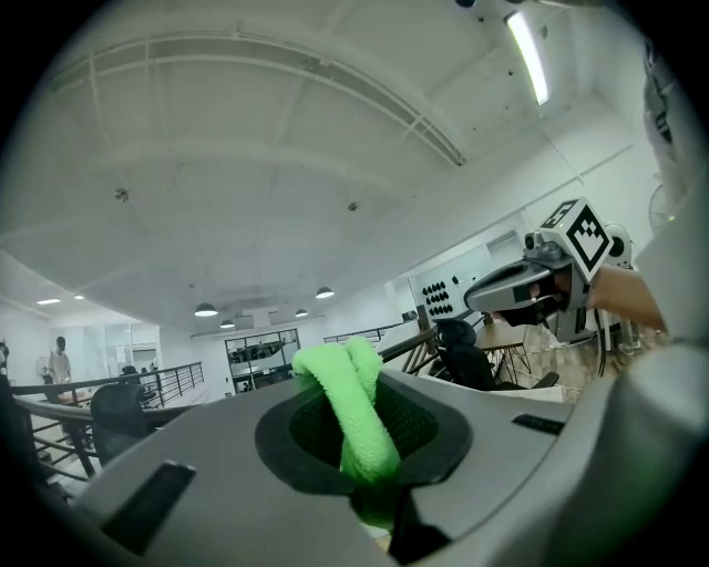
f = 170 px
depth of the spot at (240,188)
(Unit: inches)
I'd estimate 85.0in.
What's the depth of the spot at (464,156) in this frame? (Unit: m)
The depth is 2.214m.
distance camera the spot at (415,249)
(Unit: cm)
336.6cm.
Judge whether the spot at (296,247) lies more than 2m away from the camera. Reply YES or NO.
YES
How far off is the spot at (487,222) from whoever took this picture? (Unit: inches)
89.1in.
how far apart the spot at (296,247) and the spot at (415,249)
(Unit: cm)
276.4cm
